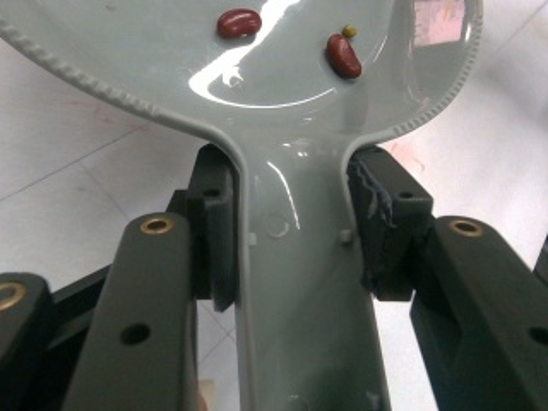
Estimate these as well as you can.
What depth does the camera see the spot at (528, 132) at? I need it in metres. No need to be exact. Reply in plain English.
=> From the viewpoint of this photo, the spot at (528, 132) is 0.30 metres away.
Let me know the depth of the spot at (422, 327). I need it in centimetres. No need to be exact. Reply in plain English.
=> The z-distance from the camera to the spot at (422, 327) is 8 centimetres.
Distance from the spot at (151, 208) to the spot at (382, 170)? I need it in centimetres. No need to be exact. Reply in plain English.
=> The 3D distance between the spot at (382, 170) and the spot at (151, 208) comes to 10 centimetres.
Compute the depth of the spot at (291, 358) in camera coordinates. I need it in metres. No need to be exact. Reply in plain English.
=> Looking through the camera, the spot at (291, 358) is about 0.08 metres away.
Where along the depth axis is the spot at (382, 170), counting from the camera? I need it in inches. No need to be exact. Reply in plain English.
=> The z-distance from the camera to the spot at (382, 170) is 3 inches.
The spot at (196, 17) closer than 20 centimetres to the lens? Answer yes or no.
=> yes
